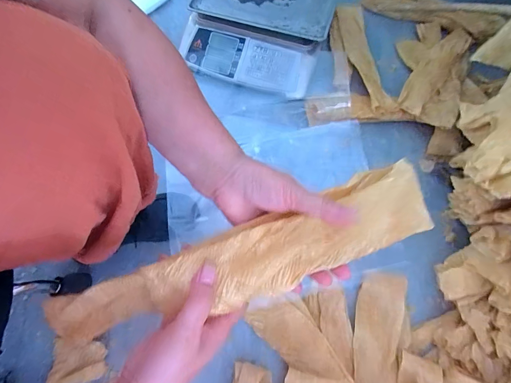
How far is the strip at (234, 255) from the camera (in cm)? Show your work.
Endpoints: (59, 337), (422, 191)
Real span: about 36.5 cm
Span in the image = sqrt((422 - 59)^2 + (337 - 191)^2) = 391 px
Focal length: about 300 px
Depth = focal length * real span / span in the image = 300 * 36.5 / 391 = 28.0 cm
